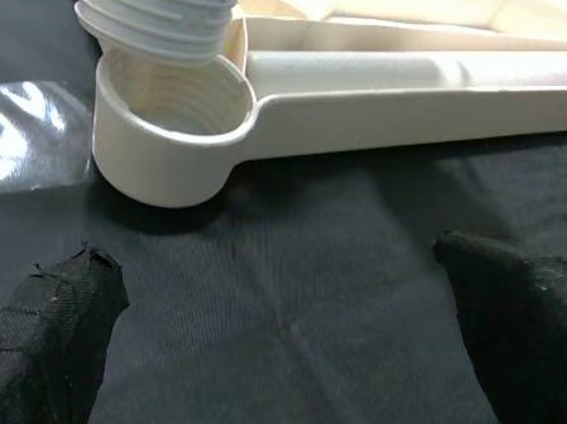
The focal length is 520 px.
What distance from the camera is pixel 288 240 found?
0.690 feet

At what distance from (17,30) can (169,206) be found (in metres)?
0.118

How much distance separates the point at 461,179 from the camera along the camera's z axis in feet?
0.943

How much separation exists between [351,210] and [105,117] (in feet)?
0.387

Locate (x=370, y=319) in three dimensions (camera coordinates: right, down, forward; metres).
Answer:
(0.034, 0.043, 0.205)

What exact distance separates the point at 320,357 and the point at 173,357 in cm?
5.4

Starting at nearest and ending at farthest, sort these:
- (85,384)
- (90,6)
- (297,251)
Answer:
1. (85,384)
2. (90,6)
3. (297,251)

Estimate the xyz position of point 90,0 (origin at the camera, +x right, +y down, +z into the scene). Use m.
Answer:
(-0.055, -0.060, 0.142)

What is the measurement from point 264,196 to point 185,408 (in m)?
0.096

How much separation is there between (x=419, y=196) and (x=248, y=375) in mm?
139

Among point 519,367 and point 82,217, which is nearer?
point 519,367

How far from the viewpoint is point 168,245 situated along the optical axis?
0.185 m

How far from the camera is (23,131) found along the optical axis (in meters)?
0.189

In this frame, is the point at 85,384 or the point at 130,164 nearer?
the point at 85,384

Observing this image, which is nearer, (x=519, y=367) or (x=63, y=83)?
(x=519, y=367)

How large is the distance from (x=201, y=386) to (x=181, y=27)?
4.25 inches

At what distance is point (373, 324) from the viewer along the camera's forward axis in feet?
0.668

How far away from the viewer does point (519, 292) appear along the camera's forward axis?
0.258 feet

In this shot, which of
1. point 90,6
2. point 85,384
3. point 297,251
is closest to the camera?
point 85,384

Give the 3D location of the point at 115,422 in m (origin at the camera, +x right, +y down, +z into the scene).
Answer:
(-0.047, 0.059, 0.141)

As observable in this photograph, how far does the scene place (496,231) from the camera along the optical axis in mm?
271

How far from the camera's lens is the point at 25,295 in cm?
7.3

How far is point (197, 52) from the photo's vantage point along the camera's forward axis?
155mm
